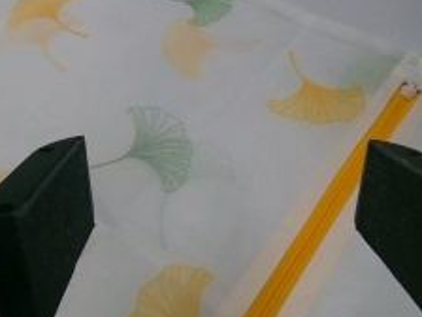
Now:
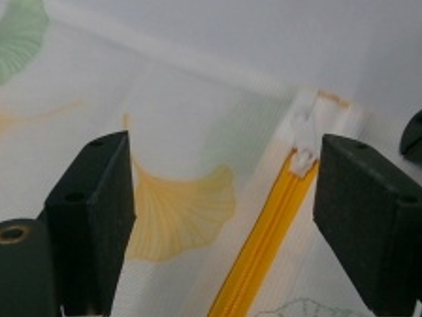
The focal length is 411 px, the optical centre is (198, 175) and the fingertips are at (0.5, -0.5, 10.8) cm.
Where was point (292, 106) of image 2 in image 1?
[403, 59]
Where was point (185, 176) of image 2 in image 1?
[333, 86]
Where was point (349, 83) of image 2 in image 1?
out of view
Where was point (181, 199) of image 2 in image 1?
[331, 97]
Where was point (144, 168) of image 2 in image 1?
[305, 79]
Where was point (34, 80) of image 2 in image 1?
[228, 26]
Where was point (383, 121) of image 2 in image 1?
out of view
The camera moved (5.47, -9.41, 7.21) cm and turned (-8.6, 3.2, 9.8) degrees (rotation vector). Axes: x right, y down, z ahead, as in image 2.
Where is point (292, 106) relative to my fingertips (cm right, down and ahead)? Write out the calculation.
Same point in image 1: (403, 59)
Lens distortion: small
With the camera's turn undone = (403, 59) rotated by (8.6, -3.2, -9.8) degrees = (358, -40)
Parallax in y = -40 - 106 = -146 px
Pixels from centre = -40 - 175 = -215 px
Depth = (focal length · move down - pixels from centre · move ahead) / parallax = (411 · (-9.41) - (-215) · 7.21) / (-146) = (-3867.51 - (-1550.15)) / (-146) = -2317.36 / (-146) = 15.9 cm
Right of the camera = (x - centre x) · depth / focal length = (292 - 198) · 15.9 / 411 = 3.6 cm
Down from the camera = (y - centre y) · depth / focal length = (106 - 175) · 15.9 / 411 = -2.7 cm
From the fingertips = (right, down, depth) - fingertips = (3.6, -2.7, 15.9) - (0.5, -0.5, 10.8) = (3.1, -2.2, 5.1) cm
Between the fingers? no
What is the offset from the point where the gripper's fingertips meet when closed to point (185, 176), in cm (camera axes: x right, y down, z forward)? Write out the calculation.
Same point in image 1: (333, 86)
Lens distortion: small
With the camera's turn undone = (333, 86) rotated by (8.6, -3.2, -9.8) degrees = (291, 0)
Parallax in y = 0 - 176 = -176 px
Pixels from centre = 0 - 175 = -175 px
Depth = (focal length · move down - pixels from centre · move ahead) / parallax = (411 · (-9.41) - (-175) · 7.21) / (-176) = (-3867.51 - (-1261.75)) / (-176) = -2605.76 / (-176) = 14.8 cm
Right of the camera = (x - centre x) · depth / focal length = (185 - 198) · 14.8 / 411 = -0.5 cm
Down from the camera = (y - centre y) · depth / focal length = (176 - 175) · 14.8 / 411 = 0.0 cm
From the fingertips = (right, down, depth) - fingertips = (-0.5, 0.0, 14.8) - (0.5, -0.5, 10.8) = (-1.0, 0.5, 4.0) cm
Between the fingers? no
